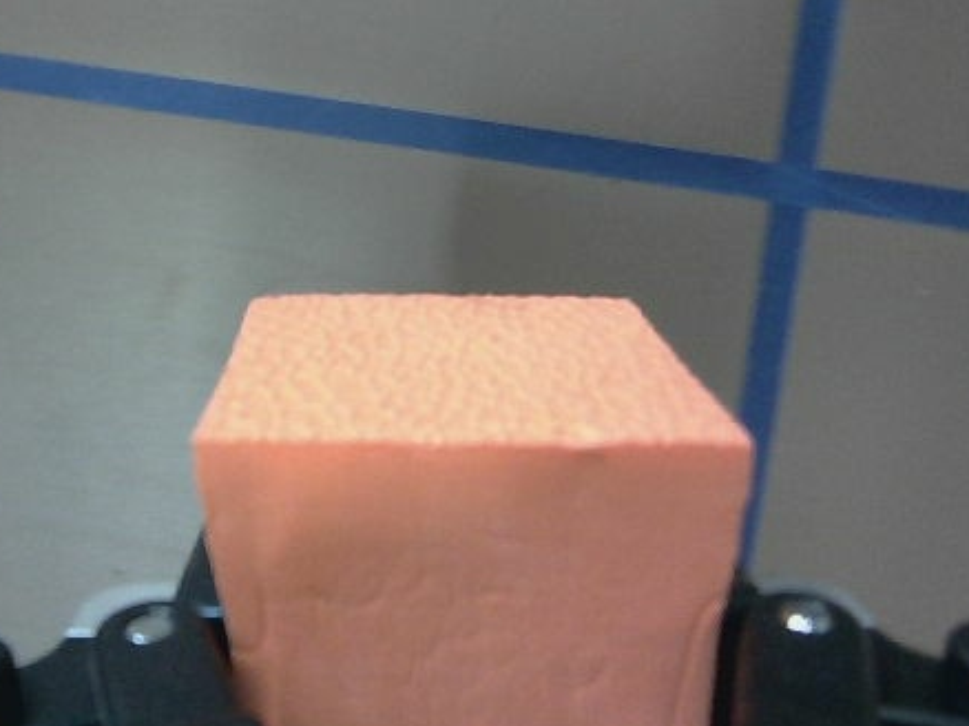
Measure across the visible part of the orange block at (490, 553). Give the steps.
True span ≈ 5.5 cm
Edges: (211, 553), (735, 553)
Apparent span = 735 - 211 = 524 px
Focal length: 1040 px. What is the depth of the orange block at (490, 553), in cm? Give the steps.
Distance from the camera = focal length · true span / apparent span = 1040 · 5.5 / 524 = 10.9 cm
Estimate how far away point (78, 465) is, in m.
0.298
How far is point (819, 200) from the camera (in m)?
0.267
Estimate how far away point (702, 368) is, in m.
0.275
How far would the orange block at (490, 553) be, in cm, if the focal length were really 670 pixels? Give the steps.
Distance from the camera = focal length · true span / apparent span = 670 · 5.5 / 524 = 7.0 cm
